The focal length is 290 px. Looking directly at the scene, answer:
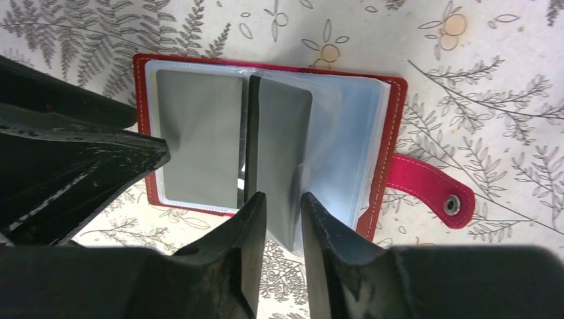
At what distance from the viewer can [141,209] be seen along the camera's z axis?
0.22 metres

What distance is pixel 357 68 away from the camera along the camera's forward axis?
0.15 m

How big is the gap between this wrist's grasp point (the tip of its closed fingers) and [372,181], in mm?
51

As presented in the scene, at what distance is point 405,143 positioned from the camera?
163 millimetres

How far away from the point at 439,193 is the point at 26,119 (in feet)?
0.59

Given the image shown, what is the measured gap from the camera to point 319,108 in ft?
0.44

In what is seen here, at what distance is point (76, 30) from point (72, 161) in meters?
0.10

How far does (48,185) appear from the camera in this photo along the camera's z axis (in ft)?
0.40

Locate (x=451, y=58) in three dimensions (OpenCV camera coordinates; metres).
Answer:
(0.084, -0.053, 0.144)

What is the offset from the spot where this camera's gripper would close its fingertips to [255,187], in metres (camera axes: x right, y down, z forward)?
(-0.016, -0.004, 0.017)

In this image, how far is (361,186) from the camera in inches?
5.97

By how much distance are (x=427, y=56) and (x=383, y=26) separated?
0.088ft

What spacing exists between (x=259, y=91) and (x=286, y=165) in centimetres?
4.2

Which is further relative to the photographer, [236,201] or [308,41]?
[236,201]

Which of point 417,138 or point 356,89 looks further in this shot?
point 417,138

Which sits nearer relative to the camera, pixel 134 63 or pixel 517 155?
pixel 517 155

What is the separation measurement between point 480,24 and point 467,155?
0.07m

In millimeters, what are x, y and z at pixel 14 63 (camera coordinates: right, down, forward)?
(-128, -47, 135)

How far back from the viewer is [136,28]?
0.559 feet

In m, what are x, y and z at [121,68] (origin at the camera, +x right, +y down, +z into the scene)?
(-0.104, -0.060, 0.181)

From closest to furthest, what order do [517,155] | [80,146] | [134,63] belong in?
[80,146]
[517,155]
[134,63]

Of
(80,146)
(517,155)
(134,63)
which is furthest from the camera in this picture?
(134,63)

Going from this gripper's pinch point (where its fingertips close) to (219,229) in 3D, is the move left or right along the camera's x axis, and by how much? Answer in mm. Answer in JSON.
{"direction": "left", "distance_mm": 21}

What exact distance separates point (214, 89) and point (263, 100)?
3.3 centimetres

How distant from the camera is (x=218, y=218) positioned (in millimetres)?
209

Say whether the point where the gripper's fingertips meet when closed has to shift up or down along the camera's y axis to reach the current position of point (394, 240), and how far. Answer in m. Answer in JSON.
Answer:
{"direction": "down", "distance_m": 0.032}

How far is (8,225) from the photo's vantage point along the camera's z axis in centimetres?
10.9
